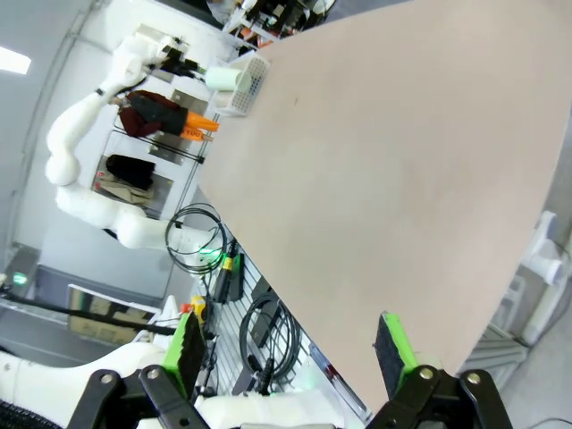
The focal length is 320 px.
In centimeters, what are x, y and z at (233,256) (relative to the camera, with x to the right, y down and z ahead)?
(-18.3, 10.5, 108.5)

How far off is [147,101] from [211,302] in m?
2.90

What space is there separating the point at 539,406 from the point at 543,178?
982mm

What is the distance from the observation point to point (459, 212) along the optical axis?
0.32 meters

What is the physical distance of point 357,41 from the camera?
0.58 meters

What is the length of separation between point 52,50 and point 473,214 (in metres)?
4.33

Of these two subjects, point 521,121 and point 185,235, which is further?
point 185,235

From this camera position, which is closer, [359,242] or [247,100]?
[359,242]

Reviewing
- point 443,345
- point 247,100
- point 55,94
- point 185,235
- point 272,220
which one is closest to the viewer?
point 443,345

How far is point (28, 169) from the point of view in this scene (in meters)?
3.25

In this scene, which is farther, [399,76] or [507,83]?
[399,76]

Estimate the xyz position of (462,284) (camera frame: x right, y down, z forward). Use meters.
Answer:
(0.178, 0.061, 0.294)

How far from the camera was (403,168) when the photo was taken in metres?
0.40

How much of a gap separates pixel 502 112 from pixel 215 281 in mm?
1002

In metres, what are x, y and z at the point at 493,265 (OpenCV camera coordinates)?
(0.202, 0.040, 0.271)

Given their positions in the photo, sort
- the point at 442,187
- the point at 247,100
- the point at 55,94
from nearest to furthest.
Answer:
the point at 442,187 < the point at 247,100 < the point at 55,94

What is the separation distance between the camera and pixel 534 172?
253 mm

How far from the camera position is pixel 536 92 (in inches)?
10.12

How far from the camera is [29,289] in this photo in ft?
10.28

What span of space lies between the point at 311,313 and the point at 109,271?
15.231 ft

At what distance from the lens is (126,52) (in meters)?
0.88

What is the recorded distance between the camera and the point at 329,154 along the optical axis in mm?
554

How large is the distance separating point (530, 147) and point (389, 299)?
0.24m
